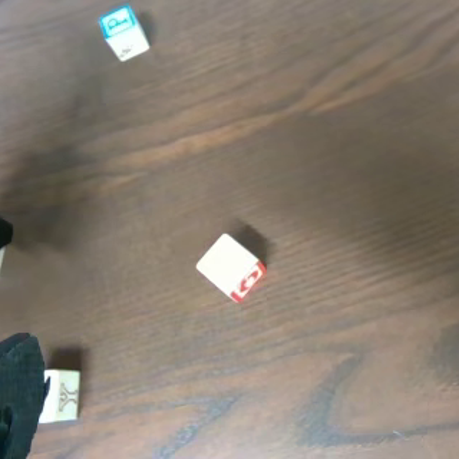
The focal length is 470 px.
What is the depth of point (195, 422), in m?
0.30
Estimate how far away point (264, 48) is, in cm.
40.1
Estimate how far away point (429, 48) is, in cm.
36.9
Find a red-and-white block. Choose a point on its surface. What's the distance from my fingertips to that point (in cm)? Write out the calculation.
Where the fingertips would meet: at (261, 369), depth ≈ 9.5 cm
Red-and-white block: at (230, 266), depth ≈ 30.0 cm
Ahead = object depth − fingertip depth = 30.0 − 9.5 = 20.5 cm
Right of the fingertips ≈ -2.1 cm
Down from the fingertips ≈ 0.8 cm
Distance = √(ahead² + right² + down²) = √(20.5² + (-2.1)² + 0.8²) = 20.6 cm
